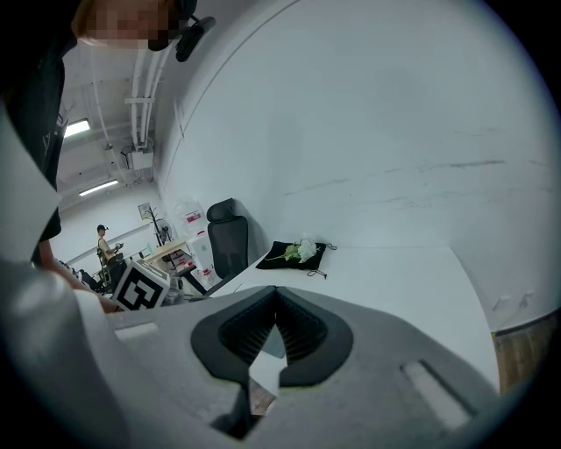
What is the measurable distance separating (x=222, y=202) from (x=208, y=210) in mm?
169

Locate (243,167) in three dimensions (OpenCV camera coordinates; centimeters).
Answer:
(-23.0, -36.9, 83.2)

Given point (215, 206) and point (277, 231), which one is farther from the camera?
point (215, 206)

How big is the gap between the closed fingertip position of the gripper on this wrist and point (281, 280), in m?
0.46

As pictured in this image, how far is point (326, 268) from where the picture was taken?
50.9 centimetres

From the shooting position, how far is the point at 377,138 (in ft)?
1.23

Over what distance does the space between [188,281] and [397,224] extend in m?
1.41

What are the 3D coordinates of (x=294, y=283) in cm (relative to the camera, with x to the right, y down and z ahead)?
(6.5, 23.5, 48.5)

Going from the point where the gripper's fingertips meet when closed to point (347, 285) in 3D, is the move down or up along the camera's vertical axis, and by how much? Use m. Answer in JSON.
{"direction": "down", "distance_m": 0.156}

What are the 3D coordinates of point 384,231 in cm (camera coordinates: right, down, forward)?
(44.6, 3.9, 47.2)

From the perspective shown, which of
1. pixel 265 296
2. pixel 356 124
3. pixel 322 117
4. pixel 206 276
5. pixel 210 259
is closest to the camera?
pixel 265 296

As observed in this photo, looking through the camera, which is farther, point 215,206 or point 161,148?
point 161,148

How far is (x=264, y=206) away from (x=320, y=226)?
1.234ft

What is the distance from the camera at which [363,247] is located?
54.9cm

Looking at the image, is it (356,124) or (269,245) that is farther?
(269,245)

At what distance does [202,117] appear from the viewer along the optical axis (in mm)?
927

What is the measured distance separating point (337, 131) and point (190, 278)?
137.4 cm

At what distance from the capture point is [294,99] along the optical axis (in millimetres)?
484

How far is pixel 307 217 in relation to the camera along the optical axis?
0.68m

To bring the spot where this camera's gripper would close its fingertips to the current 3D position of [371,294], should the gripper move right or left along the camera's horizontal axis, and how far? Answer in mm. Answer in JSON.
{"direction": "right", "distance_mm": 286}

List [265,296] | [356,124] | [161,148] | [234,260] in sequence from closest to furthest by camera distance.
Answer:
1. [265,296]
2. [356,124]
3. [234,260]
4. [161,148]

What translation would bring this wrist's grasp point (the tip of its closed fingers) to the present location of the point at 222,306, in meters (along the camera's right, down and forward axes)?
(-0.027, -0.001, -0.035)

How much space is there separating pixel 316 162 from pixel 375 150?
0.25 meters

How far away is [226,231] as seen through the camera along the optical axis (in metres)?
1.05

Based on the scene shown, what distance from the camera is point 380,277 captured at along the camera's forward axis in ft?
1.18

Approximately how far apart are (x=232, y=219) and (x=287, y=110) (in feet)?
2.60

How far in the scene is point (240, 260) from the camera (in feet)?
3.22
